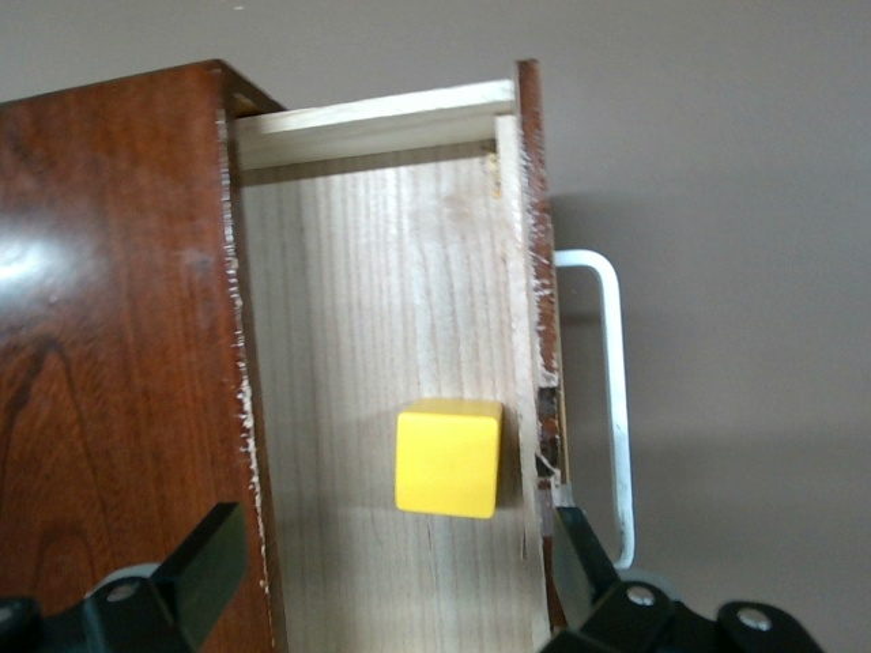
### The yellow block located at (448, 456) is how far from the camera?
Close to 25.5 cm.

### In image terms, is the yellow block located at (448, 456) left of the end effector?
No

